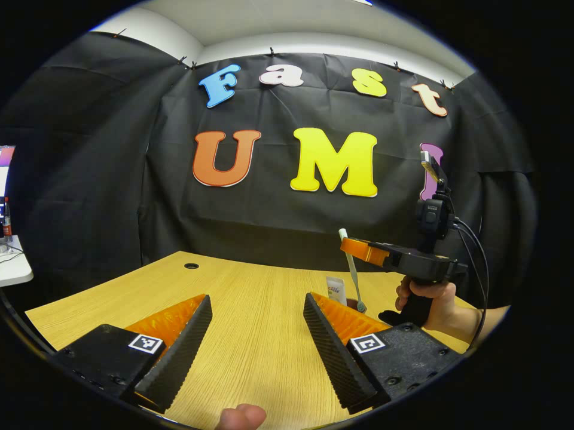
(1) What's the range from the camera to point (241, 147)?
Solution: 28.6 in
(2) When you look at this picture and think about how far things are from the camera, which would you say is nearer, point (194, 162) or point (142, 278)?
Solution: Point (142, 278)
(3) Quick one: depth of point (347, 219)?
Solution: 28.1 in
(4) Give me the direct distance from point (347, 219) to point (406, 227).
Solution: 11.0 in
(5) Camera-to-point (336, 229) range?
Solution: 28.3 in
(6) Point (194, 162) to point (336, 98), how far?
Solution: 28.4 in
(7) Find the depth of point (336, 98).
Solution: 27.6 in
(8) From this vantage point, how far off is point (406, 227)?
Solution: 27.5 in
